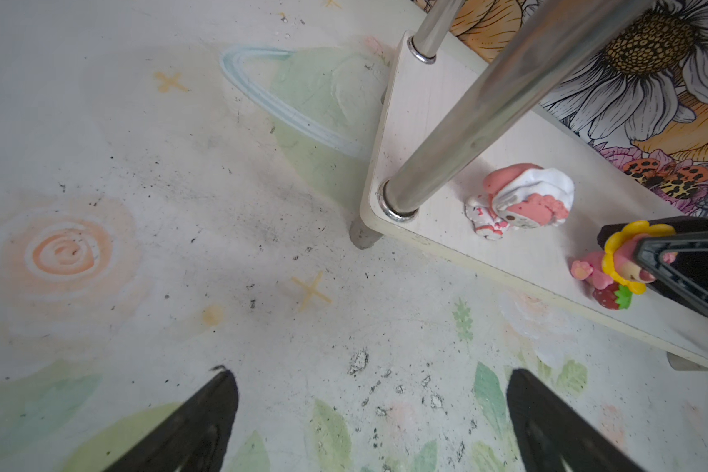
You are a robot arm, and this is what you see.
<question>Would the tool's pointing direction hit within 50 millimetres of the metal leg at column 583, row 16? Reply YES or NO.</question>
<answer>NO</answer>
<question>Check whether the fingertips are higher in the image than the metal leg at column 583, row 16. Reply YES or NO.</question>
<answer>NO</answer>
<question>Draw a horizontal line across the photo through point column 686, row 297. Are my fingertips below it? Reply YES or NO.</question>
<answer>YES</answer>
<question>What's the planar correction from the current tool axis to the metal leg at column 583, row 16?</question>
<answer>60 millimetres right, then 102 millimetres up</answer>
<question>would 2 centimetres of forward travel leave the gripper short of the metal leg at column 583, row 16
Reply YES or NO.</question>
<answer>YES</answer>
